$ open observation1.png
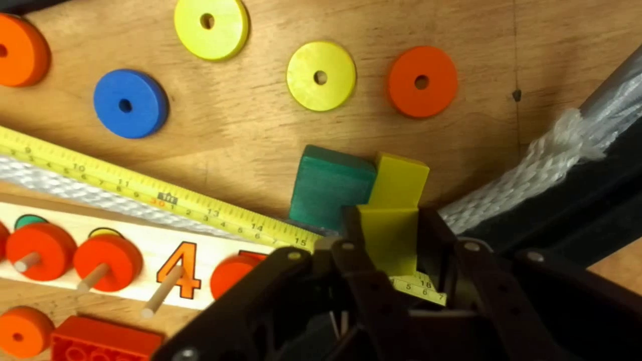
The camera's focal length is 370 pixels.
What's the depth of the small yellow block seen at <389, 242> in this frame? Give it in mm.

169

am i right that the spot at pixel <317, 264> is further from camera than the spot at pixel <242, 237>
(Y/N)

N

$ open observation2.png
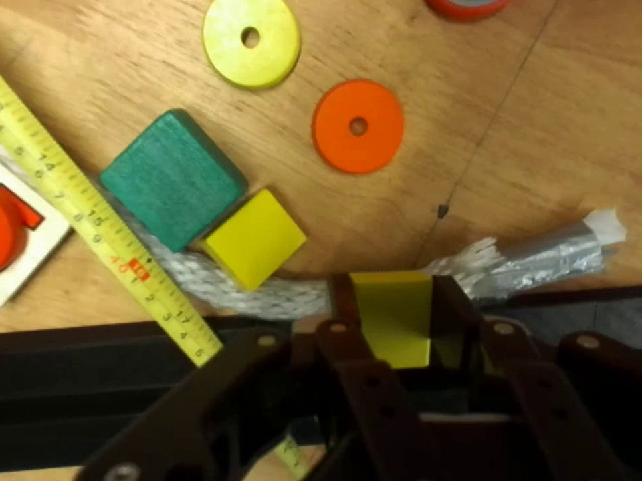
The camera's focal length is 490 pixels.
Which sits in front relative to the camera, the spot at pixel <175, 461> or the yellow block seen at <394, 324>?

spot at pixel <175, 461>

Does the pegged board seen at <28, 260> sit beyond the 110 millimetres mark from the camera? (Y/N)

Y

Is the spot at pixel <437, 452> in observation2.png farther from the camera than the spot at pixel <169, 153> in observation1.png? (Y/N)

N

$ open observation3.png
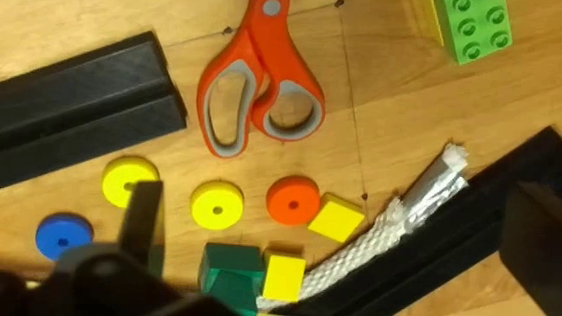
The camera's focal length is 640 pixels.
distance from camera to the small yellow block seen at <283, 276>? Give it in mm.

470

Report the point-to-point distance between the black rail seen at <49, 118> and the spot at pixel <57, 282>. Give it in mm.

278

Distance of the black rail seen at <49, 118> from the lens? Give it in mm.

371

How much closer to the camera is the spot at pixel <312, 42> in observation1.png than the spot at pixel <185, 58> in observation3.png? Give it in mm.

180

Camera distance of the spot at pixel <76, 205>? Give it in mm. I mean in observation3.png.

423

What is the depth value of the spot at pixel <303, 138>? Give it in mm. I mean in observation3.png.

429

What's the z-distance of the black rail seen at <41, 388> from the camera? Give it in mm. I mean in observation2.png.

213

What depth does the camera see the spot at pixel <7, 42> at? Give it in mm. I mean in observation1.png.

194

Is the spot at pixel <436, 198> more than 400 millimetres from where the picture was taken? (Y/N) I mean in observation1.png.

N

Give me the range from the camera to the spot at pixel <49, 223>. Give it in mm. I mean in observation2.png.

195

